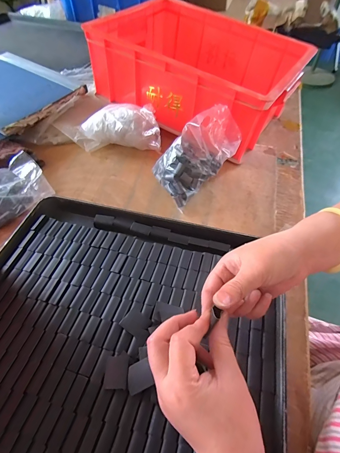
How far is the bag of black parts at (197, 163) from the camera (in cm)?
45.9
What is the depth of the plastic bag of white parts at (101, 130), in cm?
54.8
